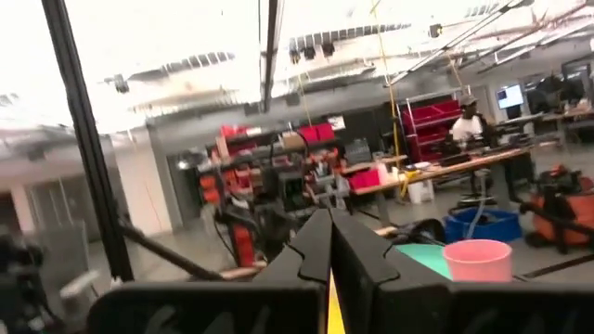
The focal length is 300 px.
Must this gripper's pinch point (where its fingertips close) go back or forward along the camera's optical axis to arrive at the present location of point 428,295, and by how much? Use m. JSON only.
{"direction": "back", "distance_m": 0.068}

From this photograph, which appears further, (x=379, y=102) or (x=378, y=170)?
(x=379, y=102)

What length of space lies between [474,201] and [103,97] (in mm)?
5076

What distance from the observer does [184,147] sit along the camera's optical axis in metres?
4.627

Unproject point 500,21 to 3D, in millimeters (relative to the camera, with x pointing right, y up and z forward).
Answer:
(3147, 2275, 4638)

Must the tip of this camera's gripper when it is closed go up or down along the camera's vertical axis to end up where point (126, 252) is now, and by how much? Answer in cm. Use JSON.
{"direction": "down", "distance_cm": 18.1}

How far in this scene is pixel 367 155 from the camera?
472.0 cm

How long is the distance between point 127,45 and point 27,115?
182.6 centimetres

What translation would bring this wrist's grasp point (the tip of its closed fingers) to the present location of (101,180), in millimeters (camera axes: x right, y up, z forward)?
(-464, -11, 577)

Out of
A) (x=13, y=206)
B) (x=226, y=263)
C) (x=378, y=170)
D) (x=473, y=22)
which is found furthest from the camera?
(x=473, y=22)

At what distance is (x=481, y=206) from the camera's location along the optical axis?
308.5 centimetres

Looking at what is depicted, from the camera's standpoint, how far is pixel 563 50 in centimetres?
477.5

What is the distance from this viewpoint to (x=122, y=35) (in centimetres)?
339.6

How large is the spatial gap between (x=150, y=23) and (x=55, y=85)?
164.6 centimetres

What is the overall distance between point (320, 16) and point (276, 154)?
2.329 metres

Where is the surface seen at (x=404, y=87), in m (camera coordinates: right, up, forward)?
(1.670, 1.269, 4.750)

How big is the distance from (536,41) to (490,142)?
9.940 ft

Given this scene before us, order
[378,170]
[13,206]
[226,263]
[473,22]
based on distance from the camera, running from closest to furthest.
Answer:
[378,170]
[226,263]
[13,206]
[473,22]

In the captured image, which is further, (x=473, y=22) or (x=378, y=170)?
(x=473, y=22)

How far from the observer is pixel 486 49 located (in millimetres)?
4737

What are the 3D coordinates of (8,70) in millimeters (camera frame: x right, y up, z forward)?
(-3299, 1111, 3397)

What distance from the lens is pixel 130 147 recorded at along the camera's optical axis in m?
4.576

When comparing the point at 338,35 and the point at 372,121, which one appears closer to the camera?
the point at 338,35

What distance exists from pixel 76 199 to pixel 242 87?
2861 mm

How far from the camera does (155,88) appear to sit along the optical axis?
4.342m

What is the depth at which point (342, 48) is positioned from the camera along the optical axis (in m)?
4.540

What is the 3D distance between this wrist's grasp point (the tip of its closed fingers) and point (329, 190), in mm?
2239
